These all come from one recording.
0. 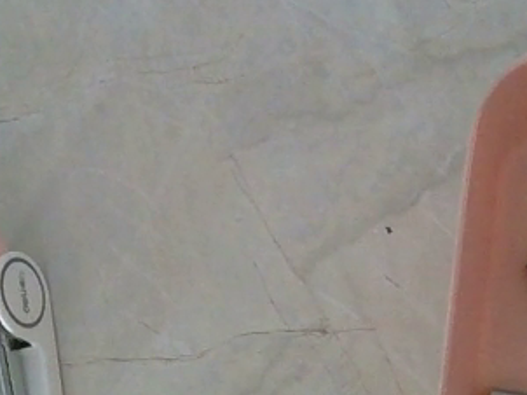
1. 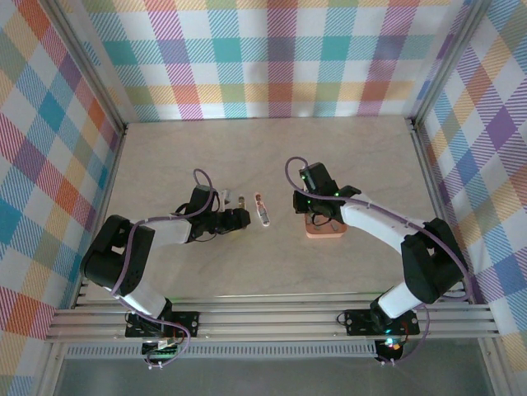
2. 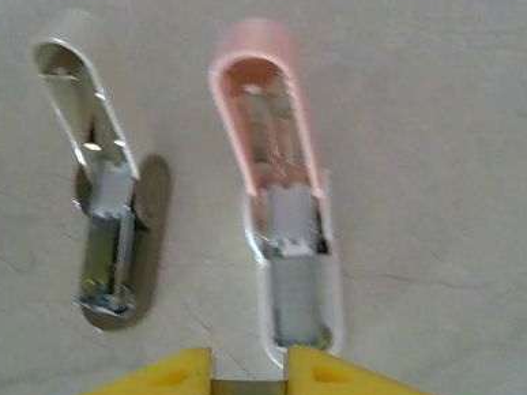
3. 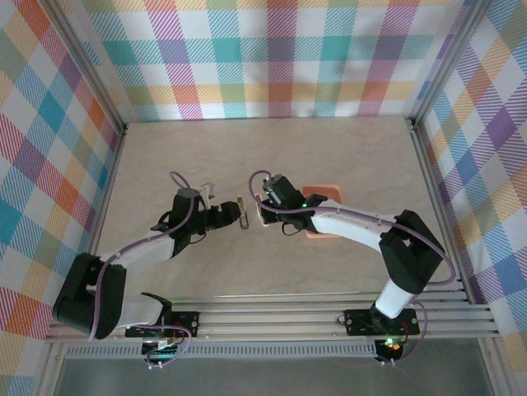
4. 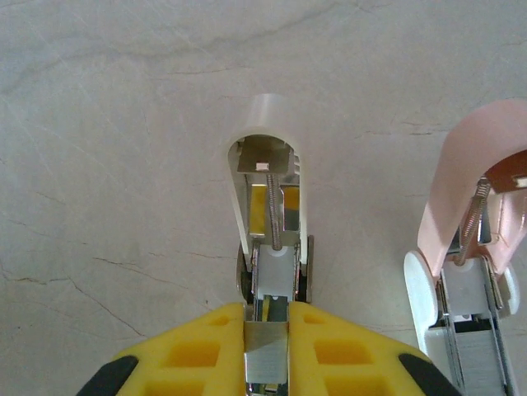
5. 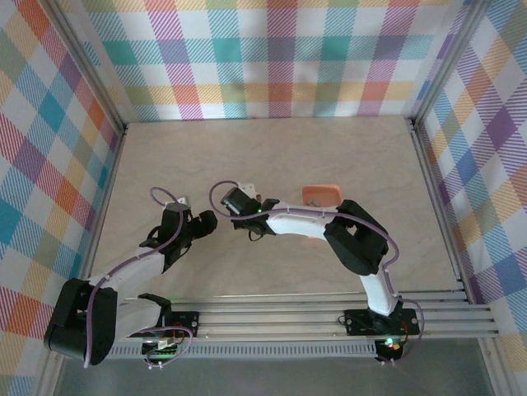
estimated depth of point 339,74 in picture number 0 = 20 cm
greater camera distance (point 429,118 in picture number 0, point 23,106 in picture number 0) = Point 23,106 in picture number 0
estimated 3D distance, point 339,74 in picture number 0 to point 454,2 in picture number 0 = 4 cm
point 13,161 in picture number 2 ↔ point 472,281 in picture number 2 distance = 19 cm
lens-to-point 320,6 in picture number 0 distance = 21 cm
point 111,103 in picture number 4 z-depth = 17 cm
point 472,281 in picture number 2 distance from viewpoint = 18 cm
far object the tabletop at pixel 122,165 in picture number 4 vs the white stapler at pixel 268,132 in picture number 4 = The tabletop
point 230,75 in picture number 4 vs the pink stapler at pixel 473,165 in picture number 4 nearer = The pink stapler at pixel 473,165 in picture number 4
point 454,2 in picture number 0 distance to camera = 20 cm
